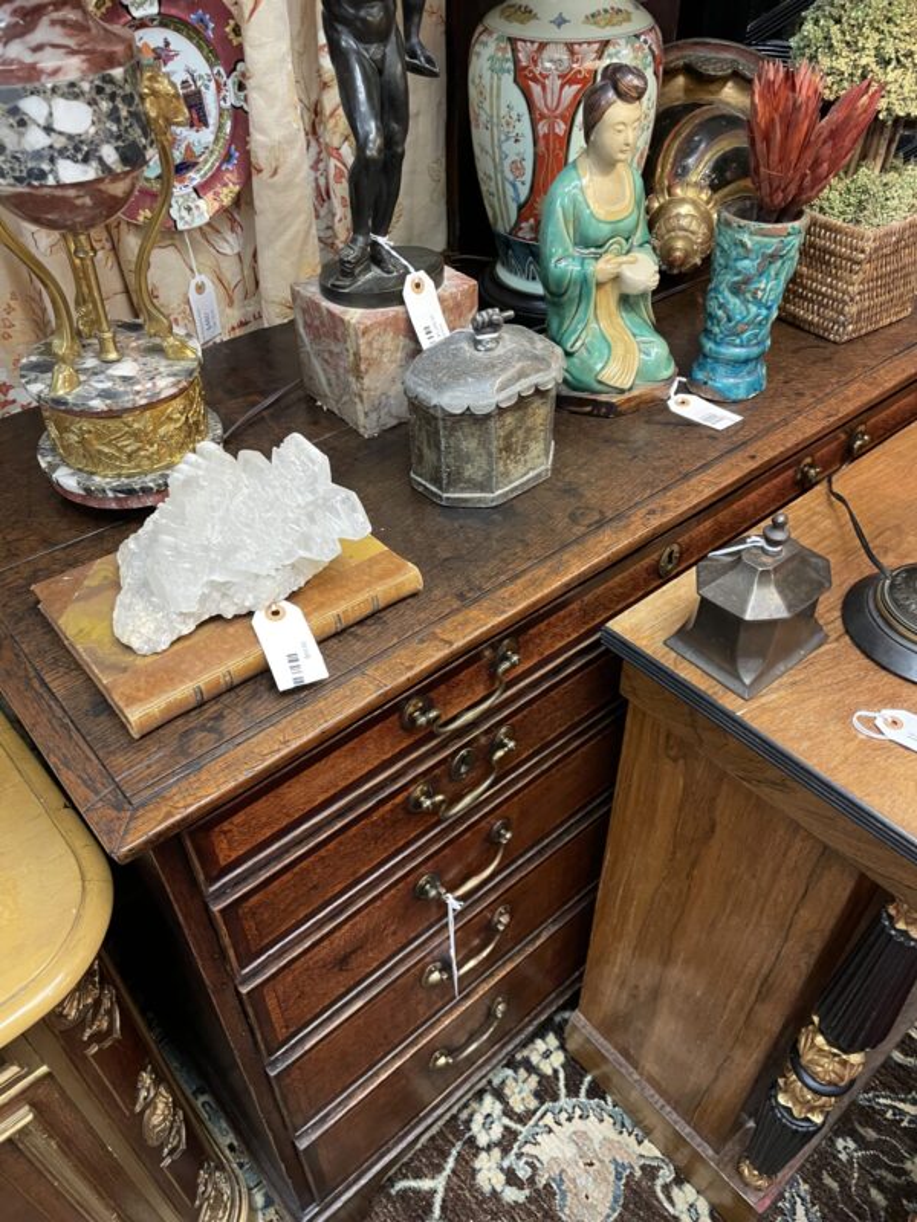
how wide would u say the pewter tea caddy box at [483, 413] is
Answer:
13.1 cm
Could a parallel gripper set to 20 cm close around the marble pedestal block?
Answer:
yes
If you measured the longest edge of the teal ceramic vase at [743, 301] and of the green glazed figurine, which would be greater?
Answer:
my pick is the green glazed figurine
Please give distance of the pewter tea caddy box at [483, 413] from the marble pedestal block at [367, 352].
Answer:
Best guess: 15.8 cm.
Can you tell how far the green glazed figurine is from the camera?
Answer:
The green glazed figurine sits about 117.3 cm away.
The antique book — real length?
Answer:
Maybe 27.0 cm.
